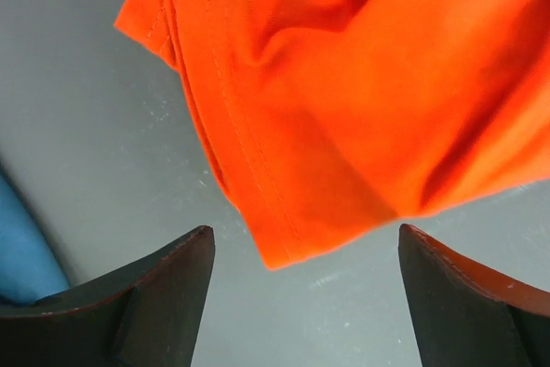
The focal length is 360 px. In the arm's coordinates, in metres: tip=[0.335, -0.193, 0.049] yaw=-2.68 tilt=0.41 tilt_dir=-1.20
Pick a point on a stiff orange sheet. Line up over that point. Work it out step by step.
Stiff orange sheet: at (363, 96)
Going straight down, the gripper lands at: (304, 226)
Gap right in the picture ≈ 0.024 m
Gap up in the picture ≈ 0.054 m
Picture right, in the arm's axes = (cos(yaw), sin(yaw)) = (cos(-2.68), sin(-2.68)) = (-0.895, -0.445)
Picture up, in the arm's axes = (-sin(yaw), cos(yaw)) = (0.445, -0.895)
Move = gap right × picture right + gap up × picture up = 0.024 × (-0.895, -0.445) + 0.054 × (0.445, -0.895) = (0.003, -0.059) m
Target = tip + move = (0.335, -0.193) + (0.003, -0.059) = (0.338, -0.252) m
Distance to move = √(0.003² + (-0.059)²) = 0.059 m
Lined up already (within 0.02 m)? 0.059 ≥ 0.02, so no
